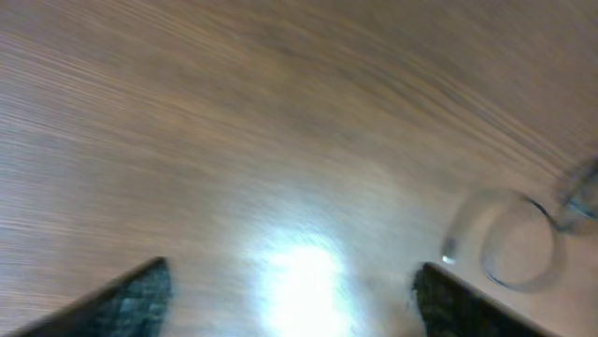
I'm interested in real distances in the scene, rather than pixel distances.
range point (x=72, y=227) to point (x=346, y=42) - 240 millimetres.
point (x=176, y=205) range from camera - 231 millimetres.
camera-to-point (x=72, y=227) distance - 212 millimetres.
foreground pick, point (x=346, y=42) vs point (x=93, y=44) - Point (x=93, y=44).
nearer of point (x=456, y=109) and point (x=33, y=313) - Point (x=33, y=313).
point (x=323, y=79) z distance from camera - 235 millimetres.
d(point (x=176, y=205), point (x=456, y=109)) - 263 millimetres.
point (x=323, y=79) ↔ point (x=93, y=44) distance - 153 millimetres.
